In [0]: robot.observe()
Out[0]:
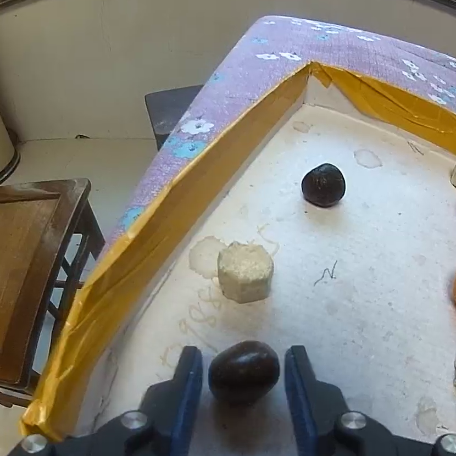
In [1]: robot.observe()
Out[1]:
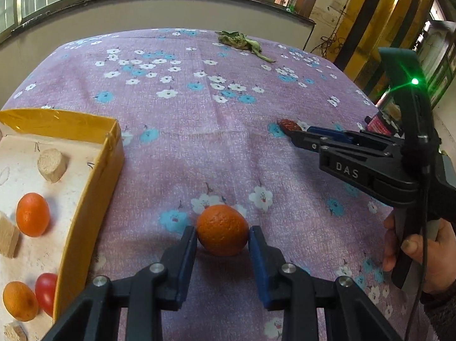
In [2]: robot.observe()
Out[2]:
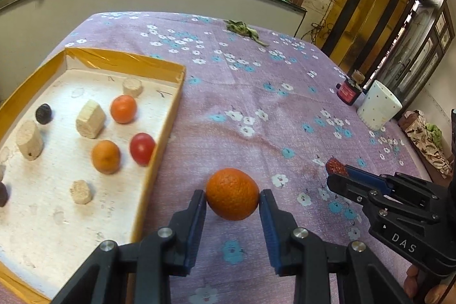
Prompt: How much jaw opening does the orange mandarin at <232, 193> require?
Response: 34 mm.

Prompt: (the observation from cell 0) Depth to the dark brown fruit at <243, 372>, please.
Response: 111 mm.

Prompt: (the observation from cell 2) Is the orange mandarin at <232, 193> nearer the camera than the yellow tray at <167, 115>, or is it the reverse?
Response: The orange mandarin.

